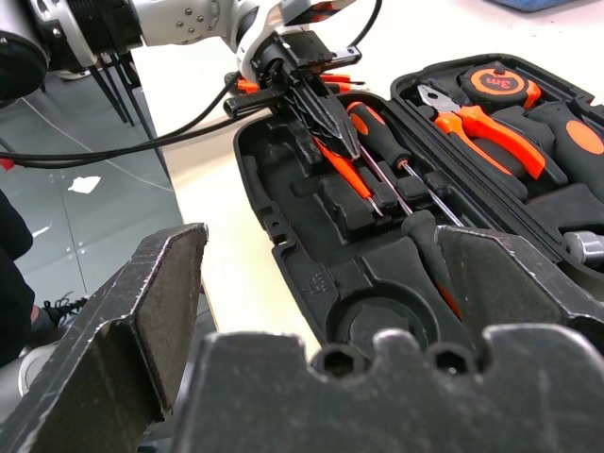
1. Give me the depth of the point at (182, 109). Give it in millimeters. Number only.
398
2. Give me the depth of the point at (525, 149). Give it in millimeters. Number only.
274
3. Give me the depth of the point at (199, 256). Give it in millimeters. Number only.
97
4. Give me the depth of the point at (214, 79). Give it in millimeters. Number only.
429
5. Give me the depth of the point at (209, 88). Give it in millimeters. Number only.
419
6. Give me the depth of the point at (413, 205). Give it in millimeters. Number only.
262
